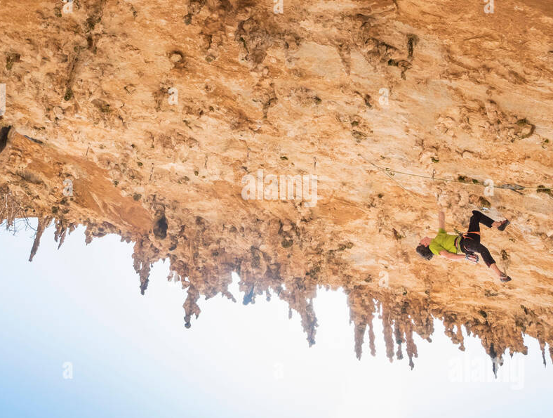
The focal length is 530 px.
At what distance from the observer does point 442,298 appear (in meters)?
14.4

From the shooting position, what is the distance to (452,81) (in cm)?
810

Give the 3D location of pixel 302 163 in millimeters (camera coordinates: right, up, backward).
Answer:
(522, 915, -10827)

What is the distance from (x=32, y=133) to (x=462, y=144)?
9.00 metres

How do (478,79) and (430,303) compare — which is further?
(430,303)

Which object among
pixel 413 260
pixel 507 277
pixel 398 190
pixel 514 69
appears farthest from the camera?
pixel 413 260

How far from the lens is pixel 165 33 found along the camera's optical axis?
8610mm

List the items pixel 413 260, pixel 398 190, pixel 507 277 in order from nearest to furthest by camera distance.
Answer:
pixel 507 277
pixel 398 190
pixel 413 260

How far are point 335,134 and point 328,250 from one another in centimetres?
434

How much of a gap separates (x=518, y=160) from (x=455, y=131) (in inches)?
47.3

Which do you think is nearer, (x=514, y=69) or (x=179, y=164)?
(x=514, y=69)

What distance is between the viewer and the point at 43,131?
1177 cm

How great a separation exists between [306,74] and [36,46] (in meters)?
4.54

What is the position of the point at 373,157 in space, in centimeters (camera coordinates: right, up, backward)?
(184, 97, -1011)

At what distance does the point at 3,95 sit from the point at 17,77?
0.81 meters

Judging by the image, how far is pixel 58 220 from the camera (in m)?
14.9

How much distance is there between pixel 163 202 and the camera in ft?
44.0

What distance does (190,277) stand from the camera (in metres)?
14.9

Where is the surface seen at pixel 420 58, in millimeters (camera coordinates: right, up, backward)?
(2124, 2203, -7906)

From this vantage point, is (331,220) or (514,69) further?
(331,220)

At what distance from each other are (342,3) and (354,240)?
666cm

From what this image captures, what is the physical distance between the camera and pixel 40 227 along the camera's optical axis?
1463cm

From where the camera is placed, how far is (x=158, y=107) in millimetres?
9989
